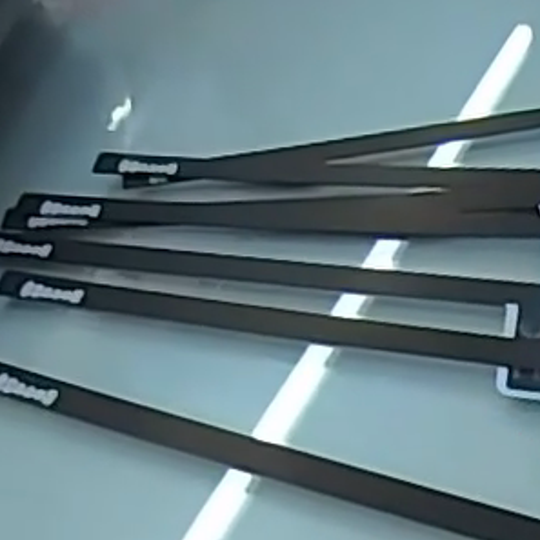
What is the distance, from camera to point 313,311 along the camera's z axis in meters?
0.347

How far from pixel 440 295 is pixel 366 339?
0.028 metres

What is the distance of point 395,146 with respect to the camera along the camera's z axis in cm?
39.7

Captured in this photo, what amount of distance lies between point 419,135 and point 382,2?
0.134m

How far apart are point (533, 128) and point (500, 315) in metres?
0.092

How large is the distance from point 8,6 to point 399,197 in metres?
0.183

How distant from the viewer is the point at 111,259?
1.230ft

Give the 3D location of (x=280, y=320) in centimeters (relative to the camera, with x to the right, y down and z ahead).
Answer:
(0.4, 1.6, 34.7)

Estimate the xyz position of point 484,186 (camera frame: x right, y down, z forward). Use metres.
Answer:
(0.074, -0.029, 0.378)

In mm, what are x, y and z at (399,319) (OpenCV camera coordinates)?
(40, 15, 340)

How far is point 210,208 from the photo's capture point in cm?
38.7

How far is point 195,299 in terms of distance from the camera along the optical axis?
35.7cm

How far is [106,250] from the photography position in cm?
37.8

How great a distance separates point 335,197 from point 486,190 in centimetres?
5.2

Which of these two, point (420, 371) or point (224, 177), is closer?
point (420, 371)

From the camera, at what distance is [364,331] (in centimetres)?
33.8

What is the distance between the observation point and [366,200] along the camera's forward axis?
1.245ft

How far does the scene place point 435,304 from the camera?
13.46 inches

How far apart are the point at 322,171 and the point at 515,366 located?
10.9 cm

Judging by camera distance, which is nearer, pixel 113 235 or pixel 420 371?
pixel 420 371
